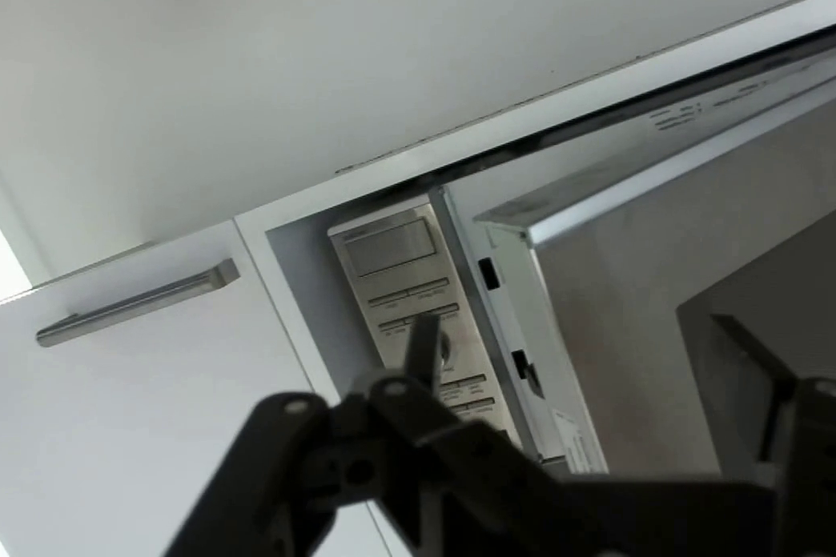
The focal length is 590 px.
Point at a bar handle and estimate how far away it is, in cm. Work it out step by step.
Pixel: (137, 301)
Opposite edges: (36, 340), (237, 269)
Span in the image = √((237 - 36)² + (340 - 269)²) = 213 px
True span ≈ 17.4 cm
Depth = focal length × true span / span in the image = 590 × 17.4 / 213 = 48.2 cm
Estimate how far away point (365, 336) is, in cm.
50.8
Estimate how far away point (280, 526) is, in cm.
8.6
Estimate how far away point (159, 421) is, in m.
0.53
